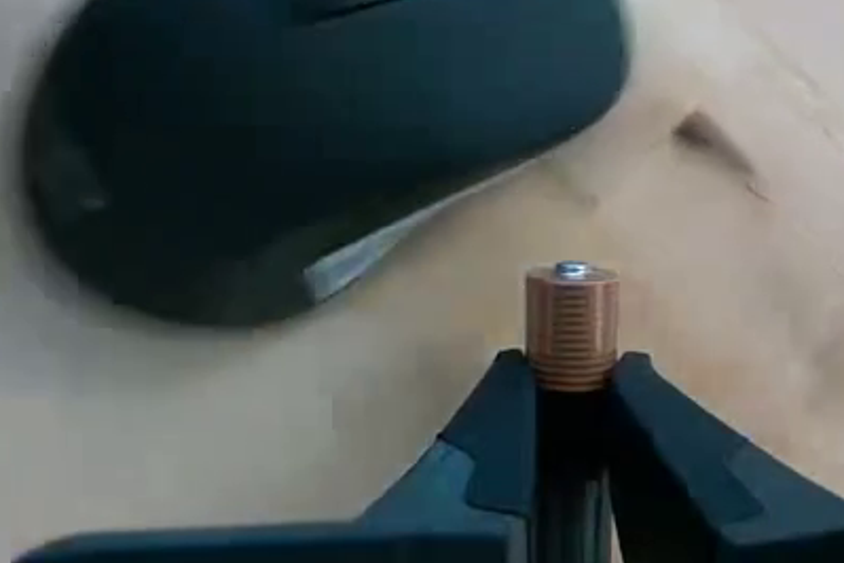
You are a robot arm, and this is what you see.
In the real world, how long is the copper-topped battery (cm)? 1.9 centimeters
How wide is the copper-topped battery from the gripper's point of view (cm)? 1.3 centimeters
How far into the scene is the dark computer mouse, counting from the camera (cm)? 9.4 centimeters
